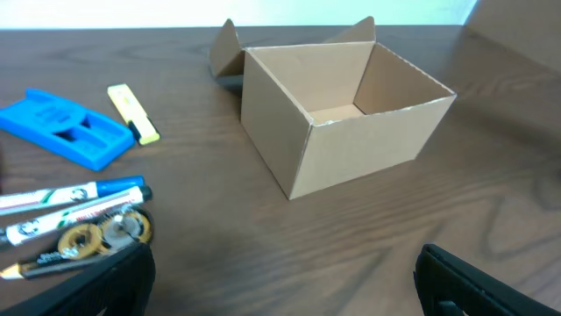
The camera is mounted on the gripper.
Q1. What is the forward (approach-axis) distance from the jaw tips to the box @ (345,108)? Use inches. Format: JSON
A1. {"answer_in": 13.9}

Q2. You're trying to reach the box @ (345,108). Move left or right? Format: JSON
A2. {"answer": "right"}

